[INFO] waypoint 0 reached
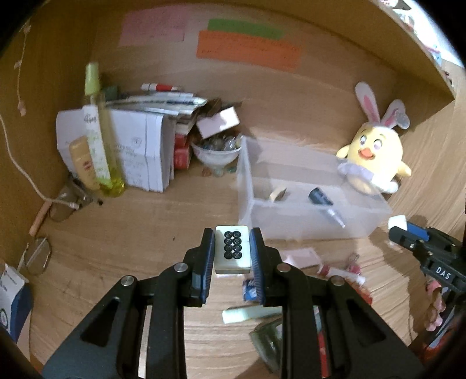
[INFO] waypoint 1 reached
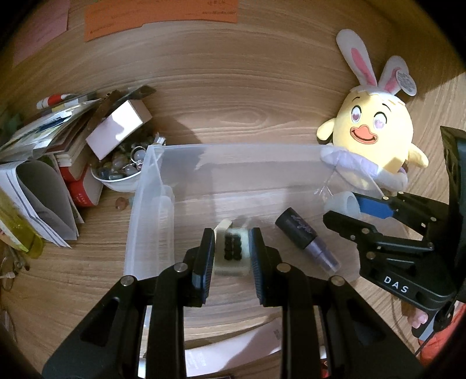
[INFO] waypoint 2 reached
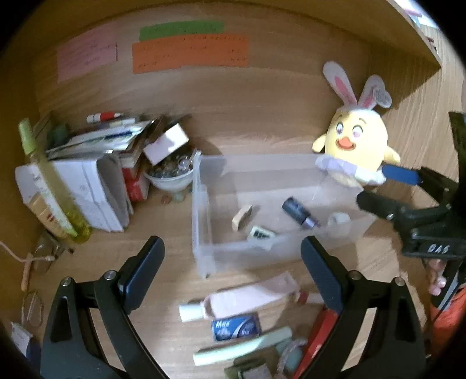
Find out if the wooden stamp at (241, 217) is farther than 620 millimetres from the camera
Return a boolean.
False

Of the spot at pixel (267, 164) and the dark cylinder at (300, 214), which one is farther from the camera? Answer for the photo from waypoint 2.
The spot at pixel (267, 164).

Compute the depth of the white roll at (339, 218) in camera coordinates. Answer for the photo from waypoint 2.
Around 235 millimetres.

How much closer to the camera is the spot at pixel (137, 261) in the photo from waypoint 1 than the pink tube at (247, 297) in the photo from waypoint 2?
83 millimetres.

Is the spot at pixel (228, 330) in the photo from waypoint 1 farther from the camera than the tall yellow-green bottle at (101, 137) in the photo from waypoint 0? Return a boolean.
False

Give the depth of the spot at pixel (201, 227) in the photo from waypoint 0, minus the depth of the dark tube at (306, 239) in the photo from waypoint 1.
77 millimetres.

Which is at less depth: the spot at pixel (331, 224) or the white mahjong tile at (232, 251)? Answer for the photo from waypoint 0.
The white mahjong tile at (232, 251).

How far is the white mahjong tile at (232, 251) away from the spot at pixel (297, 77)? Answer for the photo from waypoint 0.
Around 375 millimetres.

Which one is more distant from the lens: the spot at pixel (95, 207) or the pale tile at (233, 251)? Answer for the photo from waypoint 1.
The spot at pixel (95, 207).

